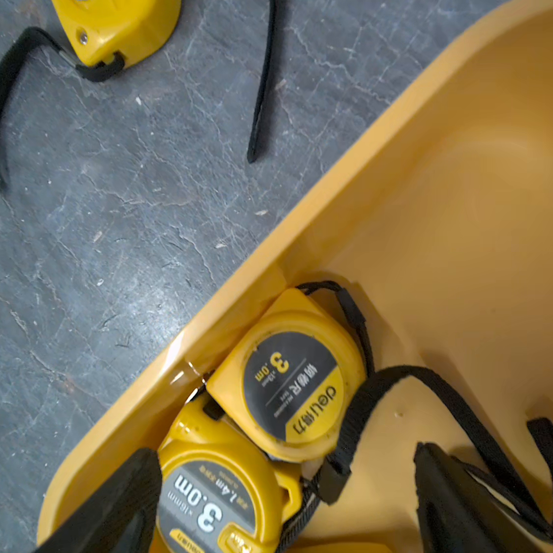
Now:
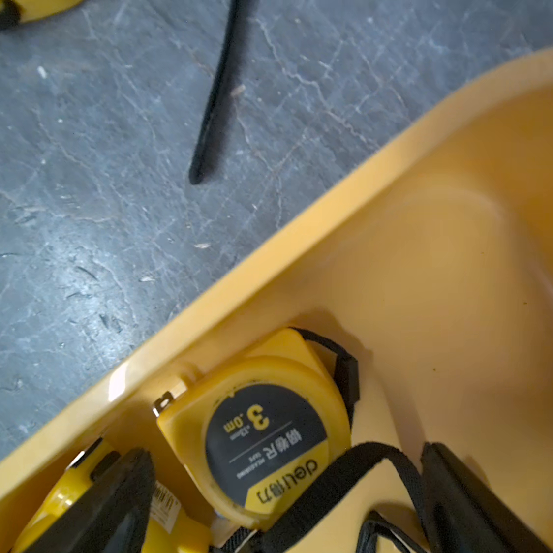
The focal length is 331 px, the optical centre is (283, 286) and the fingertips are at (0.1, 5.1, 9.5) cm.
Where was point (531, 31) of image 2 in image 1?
out of view
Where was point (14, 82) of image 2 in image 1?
[120, 112]
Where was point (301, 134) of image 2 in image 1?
[335, 108]
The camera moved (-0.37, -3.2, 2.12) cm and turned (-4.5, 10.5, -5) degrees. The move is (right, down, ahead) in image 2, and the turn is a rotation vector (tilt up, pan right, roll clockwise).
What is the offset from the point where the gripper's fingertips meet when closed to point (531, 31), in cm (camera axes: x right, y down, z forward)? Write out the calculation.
Match in image 1: out of view, so can't triangulate
Estimated depth ≈ 11.9 cm
Right of the camera ≈ 8.9 cm
Down from the camera ≈ -8.6 cm
Offset = (right, down, depth) - fingertips = (8.9, -8.6, 11.9) - (0.1, 5.1, 9.5) = (8.8, -13.7, 2.4) cm
Between the fingers? no
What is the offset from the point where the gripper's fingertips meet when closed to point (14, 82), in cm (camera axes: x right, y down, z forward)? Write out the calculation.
Match in image 1: (120, 112)
Lens distortion: small
With the camera's turn undone = (120, 112) rotated by (4.5, -10.5, 5) degrees = (46, 35)
Disparity in y = 35 - 82 = -47 px
Pixels from centre = 35 - 286 = -251 px
Depth = (focal length × move down - pixels from centre × move ahead) / disparity = (331 × (-3.2) - (-251) × 2.12) / (-47) = (-1059.2 - (-532.12)) / (-47) = -527.08 / (-47) = 11.2 cm
Right of the camera ≈ -9.1 cm
Down from the camera ≈ -6.4 cm
Offset = (right, down, depth) - fingertips = (-9.1, -6.4, 11.2) - (0.1, 5.1, 9.5) = (-9.2, -11.5, 1.7) cm
Between the fingers? no
